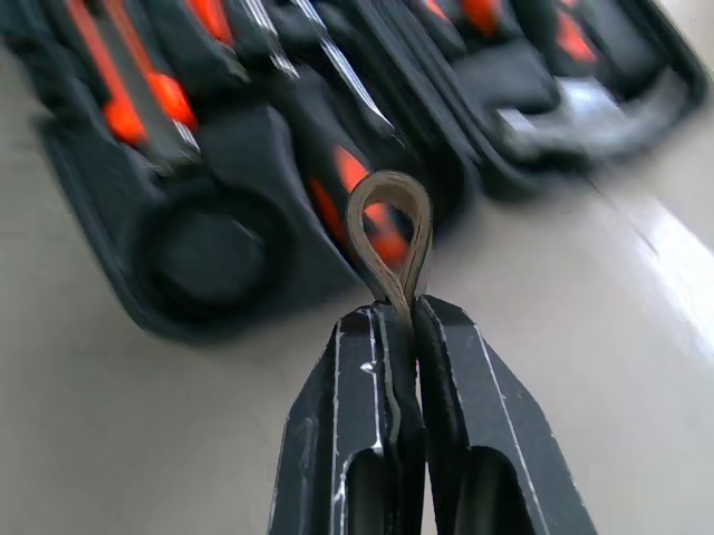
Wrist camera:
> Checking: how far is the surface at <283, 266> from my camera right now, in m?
approx. 0.154 meters
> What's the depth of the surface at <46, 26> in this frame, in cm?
approx. 17.3 centimeters
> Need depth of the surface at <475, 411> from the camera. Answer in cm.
approx. 6.0 centimeters
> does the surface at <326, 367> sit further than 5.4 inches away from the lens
no
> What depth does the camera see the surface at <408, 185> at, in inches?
approx. 3.9 inches
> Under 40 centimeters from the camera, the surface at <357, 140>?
yes
